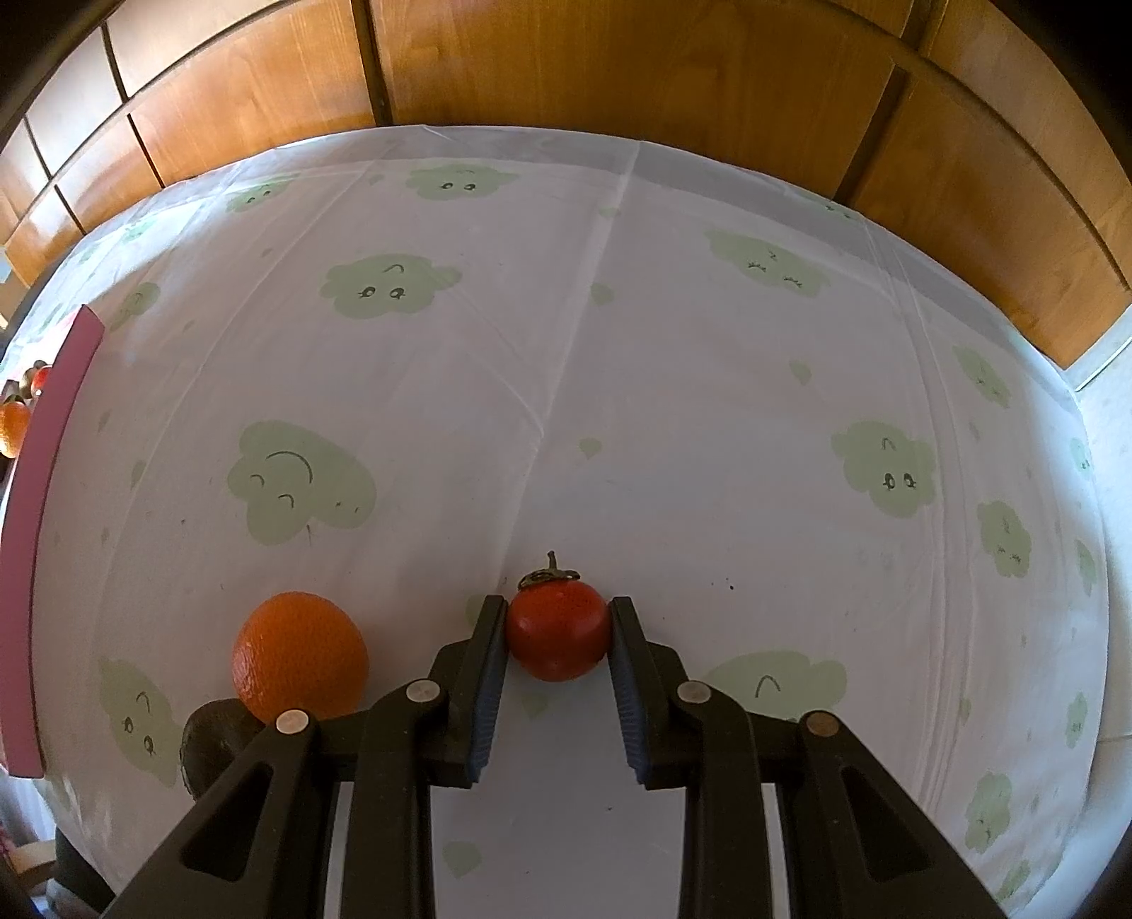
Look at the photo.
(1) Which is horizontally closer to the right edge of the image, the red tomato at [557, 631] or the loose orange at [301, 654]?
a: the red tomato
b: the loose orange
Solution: a: the red tomato
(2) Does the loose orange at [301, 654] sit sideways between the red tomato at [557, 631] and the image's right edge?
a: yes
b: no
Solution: b: no
